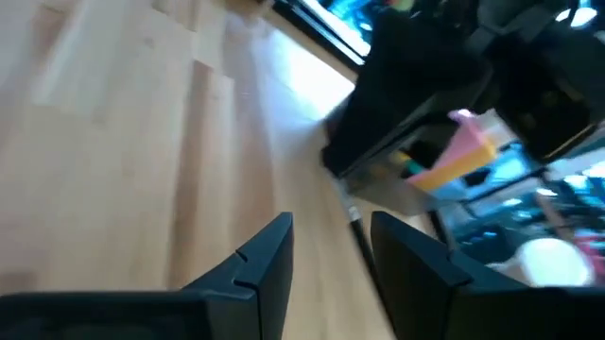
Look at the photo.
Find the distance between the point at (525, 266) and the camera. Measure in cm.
31.7

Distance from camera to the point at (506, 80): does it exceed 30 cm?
No

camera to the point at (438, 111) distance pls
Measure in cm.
15.4

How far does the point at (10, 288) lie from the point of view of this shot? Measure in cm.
12.9

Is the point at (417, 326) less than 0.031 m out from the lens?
No

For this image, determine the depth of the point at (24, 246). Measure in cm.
13.8

